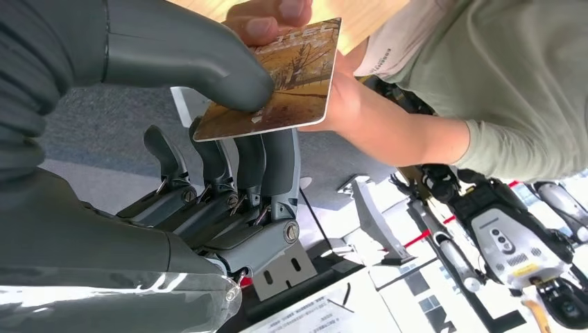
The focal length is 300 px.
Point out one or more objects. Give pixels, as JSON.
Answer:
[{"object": "card", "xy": [277, 77]}]

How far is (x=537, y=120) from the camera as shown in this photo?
0.372 m

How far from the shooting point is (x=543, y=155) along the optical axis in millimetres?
374
